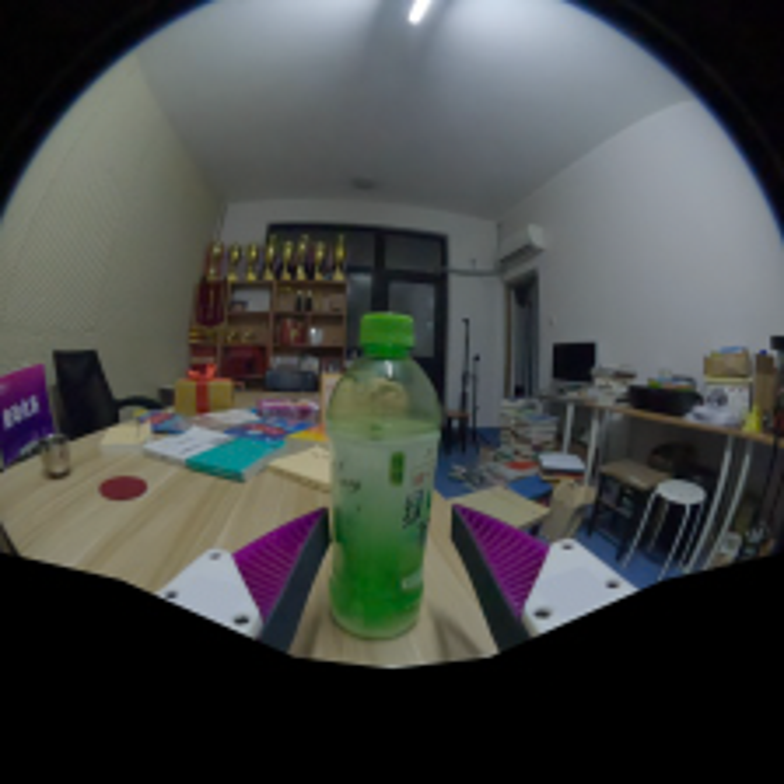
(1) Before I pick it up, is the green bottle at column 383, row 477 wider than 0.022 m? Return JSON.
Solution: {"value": true}
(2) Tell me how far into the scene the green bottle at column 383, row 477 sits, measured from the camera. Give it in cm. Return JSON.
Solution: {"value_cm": 13.3}
